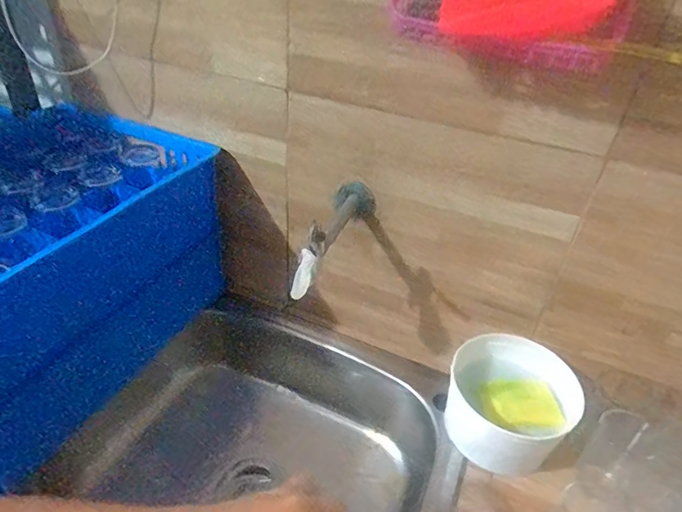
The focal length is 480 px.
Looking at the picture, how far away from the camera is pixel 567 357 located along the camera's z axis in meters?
0.69

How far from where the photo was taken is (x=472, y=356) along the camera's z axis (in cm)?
72.2

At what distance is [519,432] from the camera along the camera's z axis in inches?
24.66

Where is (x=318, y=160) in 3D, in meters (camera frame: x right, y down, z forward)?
(-0.033, -0.138, 0.692)

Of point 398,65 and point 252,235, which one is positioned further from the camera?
point 252,235

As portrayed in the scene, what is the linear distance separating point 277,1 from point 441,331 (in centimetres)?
52.6

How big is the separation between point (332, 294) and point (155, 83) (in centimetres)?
43.4

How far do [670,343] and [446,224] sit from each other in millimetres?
319

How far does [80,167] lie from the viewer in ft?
2.32

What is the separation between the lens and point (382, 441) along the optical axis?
832 millimetres

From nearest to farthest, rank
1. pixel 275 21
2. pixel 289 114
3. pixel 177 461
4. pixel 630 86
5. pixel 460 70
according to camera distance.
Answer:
pixel 630 86, pixel 460 70, pixel 275 21, pixel 289 114, pixel 177 461

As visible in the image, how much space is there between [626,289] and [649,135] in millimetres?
200

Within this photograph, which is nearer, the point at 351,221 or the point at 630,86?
the point at 630,86

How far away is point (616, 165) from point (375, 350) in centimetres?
49.3

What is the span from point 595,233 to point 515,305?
0.495 ft

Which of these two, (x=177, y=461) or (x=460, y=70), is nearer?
(x=460, y=70)

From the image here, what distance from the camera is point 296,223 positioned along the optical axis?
78.0 centimetres

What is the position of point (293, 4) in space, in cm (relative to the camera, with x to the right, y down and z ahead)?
(-5.8, -30.6, 58.1)

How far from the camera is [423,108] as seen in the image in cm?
58.5

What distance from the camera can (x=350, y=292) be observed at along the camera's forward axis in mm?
801

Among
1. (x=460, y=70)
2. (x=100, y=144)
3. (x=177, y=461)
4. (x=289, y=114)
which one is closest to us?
(x=460, y=70)

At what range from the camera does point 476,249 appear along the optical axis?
649mm

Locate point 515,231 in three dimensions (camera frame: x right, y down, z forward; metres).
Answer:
(0.225, -0.032, 0.614)
